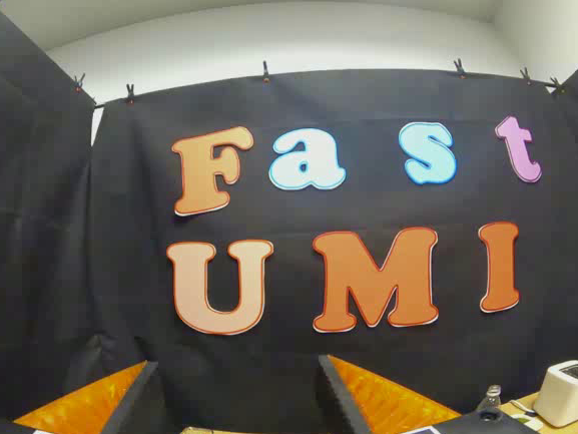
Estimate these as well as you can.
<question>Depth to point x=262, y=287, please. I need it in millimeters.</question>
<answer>860</answer>
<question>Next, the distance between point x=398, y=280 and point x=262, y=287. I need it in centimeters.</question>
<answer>37.5</answer>
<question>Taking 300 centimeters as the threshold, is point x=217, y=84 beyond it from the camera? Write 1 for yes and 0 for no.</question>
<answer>0</answer>
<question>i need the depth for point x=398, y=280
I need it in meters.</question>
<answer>0.834</answer>
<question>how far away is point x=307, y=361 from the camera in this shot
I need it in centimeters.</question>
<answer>80.0</answer>
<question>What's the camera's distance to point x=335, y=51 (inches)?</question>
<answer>64.6</answer>
